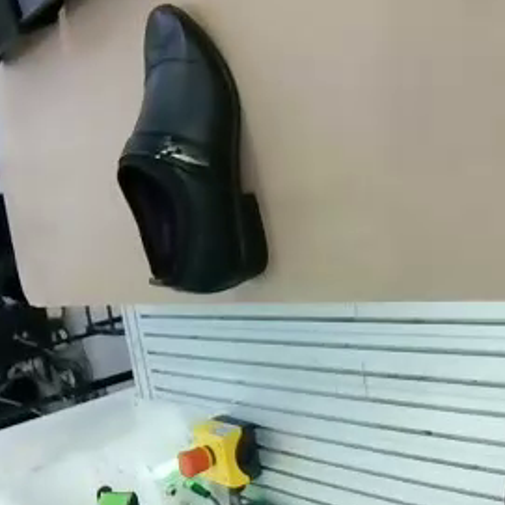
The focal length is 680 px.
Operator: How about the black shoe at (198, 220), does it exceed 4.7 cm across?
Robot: yes
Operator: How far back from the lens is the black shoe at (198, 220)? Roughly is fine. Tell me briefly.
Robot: From the lens, the black shoe at (198, 220) is about 54 cm away.
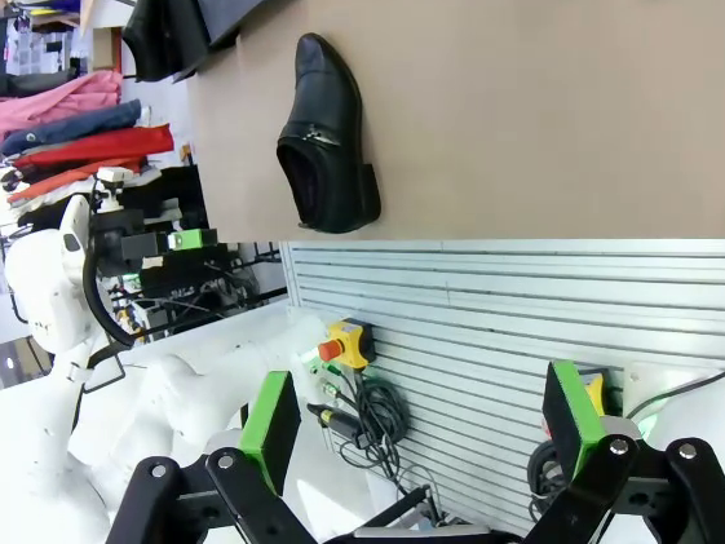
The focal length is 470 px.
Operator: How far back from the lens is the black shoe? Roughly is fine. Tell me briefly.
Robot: From the lens, the black shoe is about 54 cm away.
